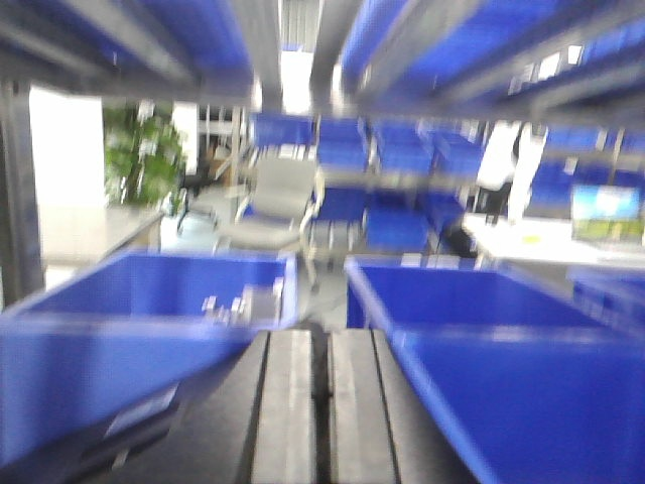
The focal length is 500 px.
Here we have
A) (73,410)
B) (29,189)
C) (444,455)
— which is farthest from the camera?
(29,189)

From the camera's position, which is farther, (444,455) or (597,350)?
(597,350)

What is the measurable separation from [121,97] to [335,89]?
1.190 feet

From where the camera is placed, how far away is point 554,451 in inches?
25.97

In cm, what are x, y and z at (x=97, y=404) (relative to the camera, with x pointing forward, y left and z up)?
(58.5, 25.0, -21.3)

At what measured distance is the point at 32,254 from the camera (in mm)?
847

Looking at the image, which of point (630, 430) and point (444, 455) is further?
point (630, 430)

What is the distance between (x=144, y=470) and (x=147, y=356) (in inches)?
21.84

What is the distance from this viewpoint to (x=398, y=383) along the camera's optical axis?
0.306ft

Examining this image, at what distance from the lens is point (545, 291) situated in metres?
0.878

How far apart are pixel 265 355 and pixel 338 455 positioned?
0.029 meters

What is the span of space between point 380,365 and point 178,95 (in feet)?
2.674

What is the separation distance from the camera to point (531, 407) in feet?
2.041

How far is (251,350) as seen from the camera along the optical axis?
0.103 metres

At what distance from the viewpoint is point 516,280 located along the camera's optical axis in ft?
3.116

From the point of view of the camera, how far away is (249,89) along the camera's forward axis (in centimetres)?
84.6

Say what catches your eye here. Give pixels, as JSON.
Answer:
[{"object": "blue bin", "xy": [121, 323]}]

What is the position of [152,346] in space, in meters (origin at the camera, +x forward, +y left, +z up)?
(0.578, 0.184, -0.144)
